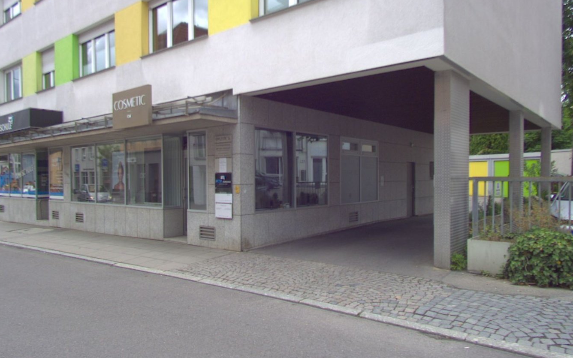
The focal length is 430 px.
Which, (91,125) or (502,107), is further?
(91,125)

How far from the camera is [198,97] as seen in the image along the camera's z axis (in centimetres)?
807

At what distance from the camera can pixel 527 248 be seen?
19.7 feet

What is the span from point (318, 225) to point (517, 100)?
5.44 meters

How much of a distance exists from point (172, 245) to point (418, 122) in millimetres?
9014

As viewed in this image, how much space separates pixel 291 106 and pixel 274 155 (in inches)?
49.1

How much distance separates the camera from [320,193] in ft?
37.7

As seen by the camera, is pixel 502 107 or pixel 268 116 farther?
pixel 502 107

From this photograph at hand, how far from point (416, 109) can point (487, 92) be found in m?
2.38

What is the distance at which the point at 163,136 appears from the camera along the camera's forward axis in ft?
33.9

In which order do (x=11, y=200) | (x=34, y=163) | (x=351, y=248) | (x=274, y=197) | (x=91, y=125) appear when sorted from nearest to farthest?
(x=351, y=248) → (x=274, y=197) → (x=91, y=125) → (x=11, y=200) → (x=34, y=163)

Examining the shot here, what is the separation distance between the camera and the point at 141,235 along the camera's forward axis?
10.8 m

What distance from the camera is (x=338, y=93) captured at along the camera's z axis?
30.0ft

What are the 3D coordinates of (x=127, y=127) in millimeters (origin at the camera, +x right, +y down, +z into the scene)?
(-3587, -1140, 9464)

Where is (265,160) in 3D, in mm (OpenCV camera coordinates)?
(-496, -433, 10051)

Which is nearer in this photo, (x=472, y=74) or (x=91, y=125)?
(x=472, y=74)

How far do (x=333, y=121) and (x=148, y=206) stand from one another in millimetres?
5240

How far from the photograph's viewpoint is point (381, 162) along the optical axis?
13.7 meters

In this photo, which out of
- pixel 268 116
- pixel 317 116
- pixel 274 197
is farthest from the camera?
pixel 317 116

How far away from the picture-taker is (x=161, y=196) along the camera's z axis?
35.3 ft

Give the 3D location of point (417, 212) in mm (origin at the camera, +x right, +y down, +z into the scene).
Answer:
(4808, 1194, 16011)

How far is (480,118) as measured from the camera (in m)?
13.4

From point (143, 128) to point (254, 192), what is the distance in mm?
3090
